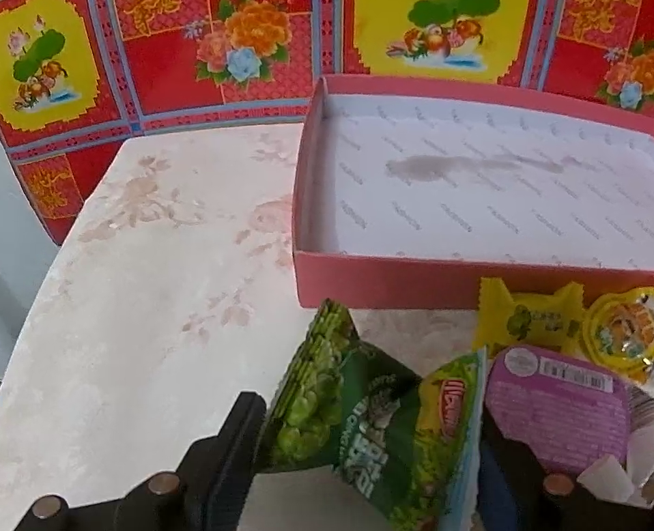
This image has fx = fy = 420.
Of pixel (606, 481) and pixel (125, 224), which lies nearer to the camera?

pixel (606, 481)

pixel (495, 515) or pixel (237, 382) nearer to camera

pixel (495, 515)

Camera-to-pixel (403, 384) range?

103 mm

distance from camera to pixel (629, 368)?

136 mm

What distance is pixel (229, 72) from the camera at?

261 mm

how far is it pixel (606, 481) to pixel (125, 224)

249 mm

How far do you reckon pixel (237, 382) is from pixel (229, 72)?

211 mm

